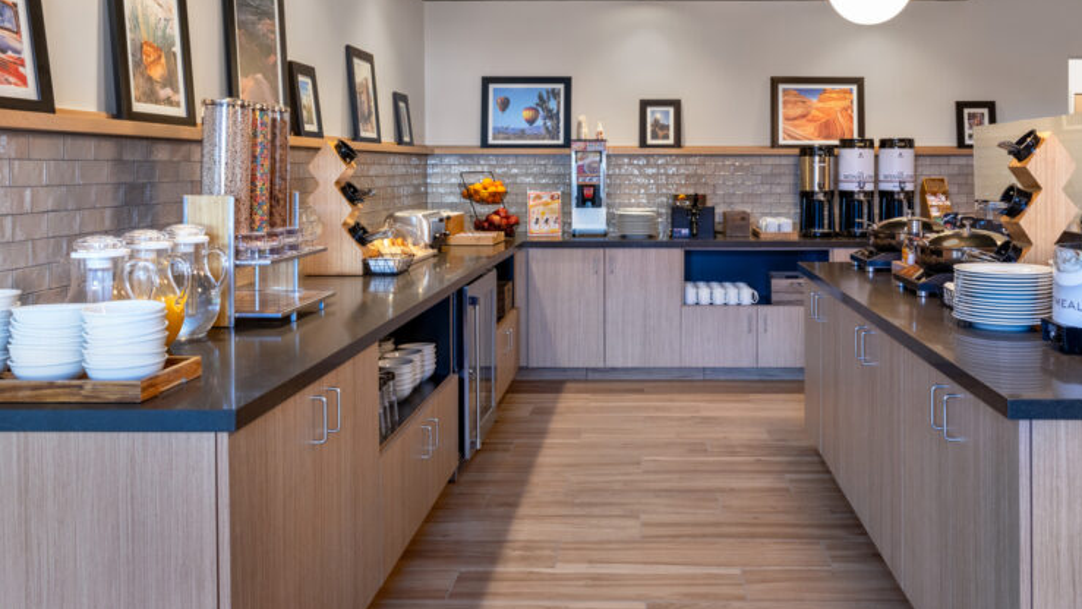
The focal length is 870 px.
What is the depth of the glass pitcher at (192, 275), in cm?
224.8
